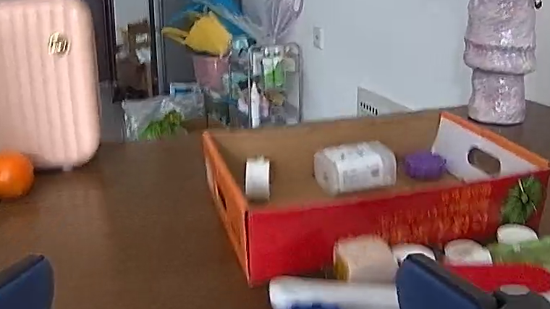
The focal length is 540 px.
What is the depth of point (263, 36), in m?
2.670
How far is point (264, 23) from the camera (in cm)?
286.8
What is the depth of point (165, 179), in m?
0.669
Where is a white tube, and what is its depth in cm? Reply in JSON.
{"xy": [332, 296], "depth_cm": 38.1}
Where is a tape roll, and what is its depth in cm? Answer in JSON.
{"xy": [257, 176], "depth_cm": 58.0}
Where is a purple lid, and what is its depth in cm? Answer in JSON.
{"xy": [424, 164], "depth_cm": 63.0}
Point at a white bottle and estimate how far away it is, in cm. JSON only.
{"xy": [355, 168], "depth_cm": 58.9}
